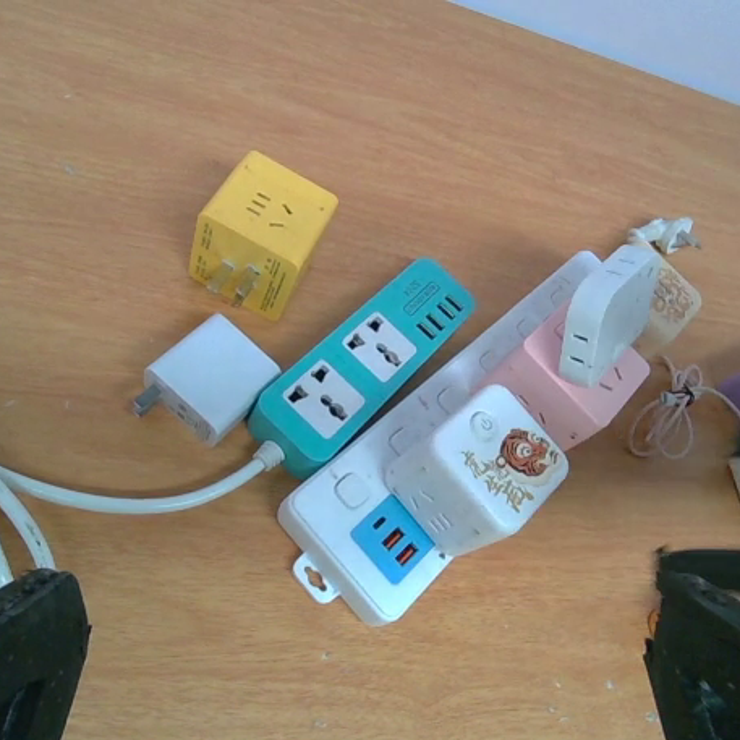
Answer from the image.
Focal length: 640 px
Query: Which side edge of the image is the plug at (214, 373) close to, left or right?
A) right
B) left
Result: B) left
Query: If someone crossed the plug over to the gripper's opposite side, would it move right or left as seen by the camera?
A) left
B) right
Result: B) right
